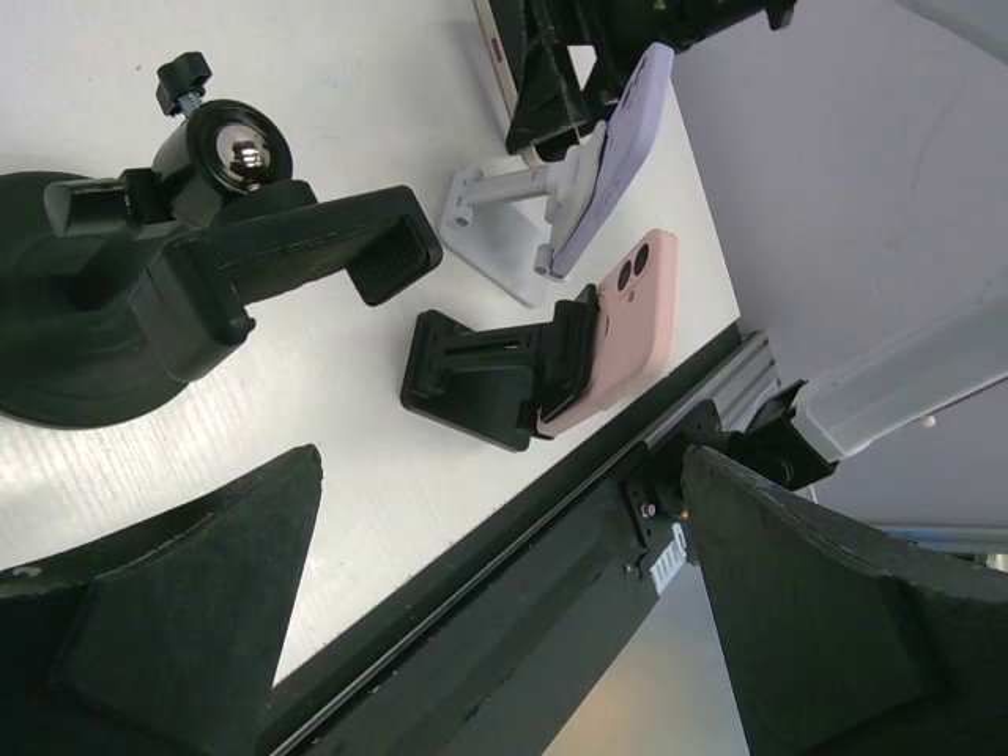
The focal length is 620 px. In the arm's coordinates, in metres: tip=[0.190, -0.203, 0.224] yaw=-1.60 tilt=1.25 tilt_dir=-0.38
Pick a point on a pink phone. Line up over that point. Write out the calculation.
Pink phone: at (635, 329)
Where the gripper would land: (183, 489)
Offset right in the picture ≈ 0.133 m
Offset up in the picture ≈ 0.073 m
Picture right, in the arm's axes = (cos(yaw), sin(yaw)) = (cos(-1.60), sin(-1.60)) = (-0.029, -1.000)
Picture up, in the arm's axes = (-sin(yaw), cos(yaw)) = (1.000, -0.029)
Move = offset right · picture right + offset up · picture up = 0.133 · (-0.029, -1.000) + 0.073 · (1.000, -0.029) = (0.069, -0.135) m
New position = tip + move = (0.190, -0.203) + (0.069, -0.135) = (0.259, -0.338) m
Length of the move = √(0.069² + (-0.135)²) = 0.152 m
Lined up before moving (within 0.02 m)? 0.152 ≥ 0.02, so no
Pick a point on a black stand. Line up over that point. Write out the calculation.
Black stand: at (484, 385)
Where the gripper would land: (183, 489)
Offset right in the picture ≈ 0.185 m
Offset up in the picture ≈ 0.078 m
Picture right, in the arm's axes = (cos(yaw), sin(yaw)) = (cos(-1.60), sin(-1.60)) = (-0.029, -1.000)
Picture up, in the arm's axes = (-sin(yaw), cos(yaw)) = (1.000, -0.029)
Move = offset right · picture right + offset up · picture up = 0.185 · (-0.029, -1.000) + 0.078 · (1.000, -0.029) = (0.073, -0.187) m
New position = tip + move = (0.190, -0.203) + (0.073, -0.187) = (0.263, -0.390) m
Length of the move = √(0.073² + (-0.187)²) = 0.201 m
Lined up before moving (within 0.02 m)? 0.201 ≥ 0.02, so no
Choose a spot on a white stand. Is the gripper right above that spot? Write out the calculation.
White stand: at (489, 232)
Where the gripper would land: (183, 489)
Offset right in the picture ≈ 0.191 m
Offset up in the picture ≈ 0.197 m
Picture right, in the arm's axes = (cos(yaw), sin(yaw)) = (cos(-1.60), sin(-1.60)) = (-0.029, -1.000)
Picture up, in the arm's axes = (-sin(yaw), cos(yaw)) = (1.000, -0.029)
Move = offset right · picture right + offset up · picture up = 0.191 · (-0.029, -1.000) + 0.197 · (1.000, -0.029) = (0.191, -0.197) m
New position = tip + move = (0.190, -0.203) + (0.191, -0.197) = (0.381, -0.400) m
Length of the move = √(0.191² + (-0.197)²) = 0.274 m
Lined up (within 0.02 m)? 0.274 ≥ 0.02, so no
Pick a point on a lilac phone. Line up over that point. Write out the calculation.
Lilac phone: at (632, 129)
Where the gripper would land: (183, 489)
Offset right in the picture ≈ 0.139 m
Offset up in the picture ≈ 0.180 m
Picture right, in the arm's axes = (cos(yaw), sin(yaw)) = (cos(-1.60), sin(-1.60)) = (-0.029, -1.000)
Picture up, in the arm's axes = (-sin(yaw), cos(yaw)) = (1.000, -0.029)
Move = offset right · picture right + offset up · picture up = 0.139 · (-0.029, -1.000) + 0.180 · (1.000, -0.029) = (0.176, -0.144) m
New position = tip + move = (0.190, -0.203) + (0.176, -0.144) = (0.366, -0.347) m
Length of the move = √(0.176² + (-0.144)²) = 0.227 m
Lined up before moving (within 0.02 m)? 0.227 ≥ 0.02, so no
